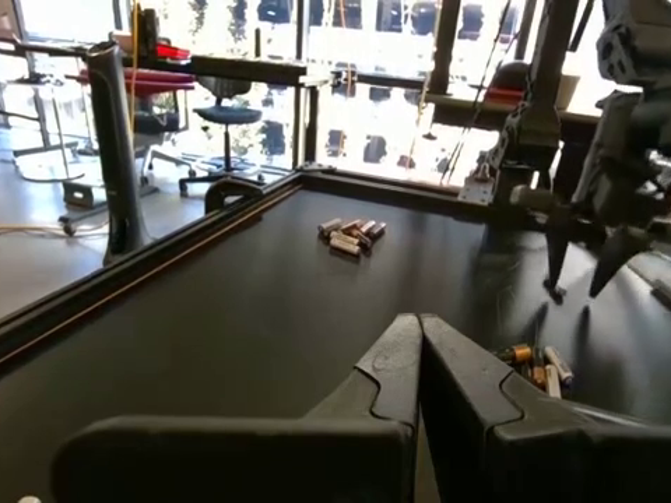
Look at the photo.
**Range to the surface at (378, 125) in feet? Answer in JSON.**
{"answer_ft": 10.4}

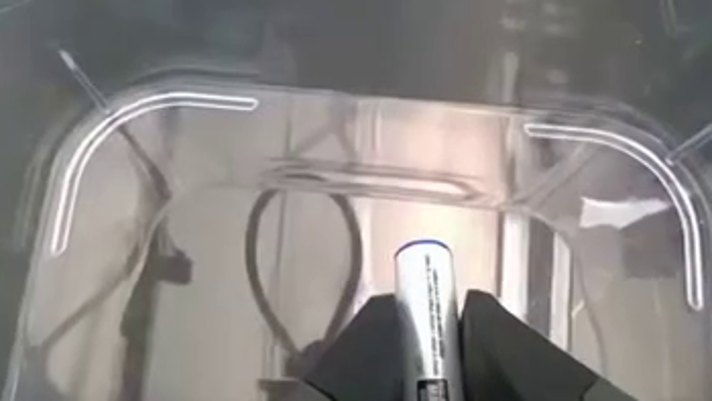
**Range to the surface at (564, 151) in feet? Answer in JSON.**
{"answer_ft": 0.5}

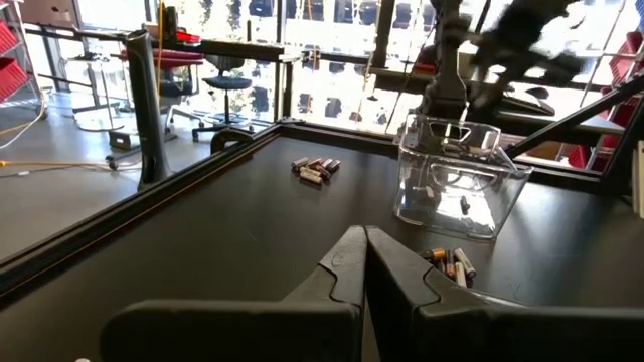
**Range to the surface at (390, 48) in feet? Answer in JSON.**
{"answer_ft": 3.7}

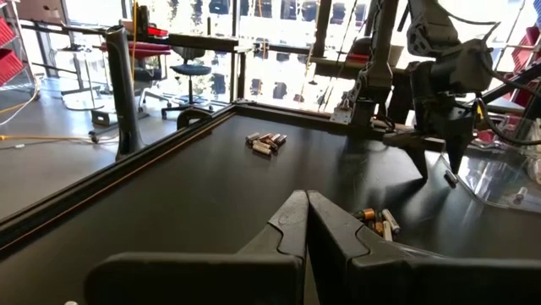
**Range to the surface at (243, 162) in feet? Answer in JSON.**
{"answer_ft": 1.7}

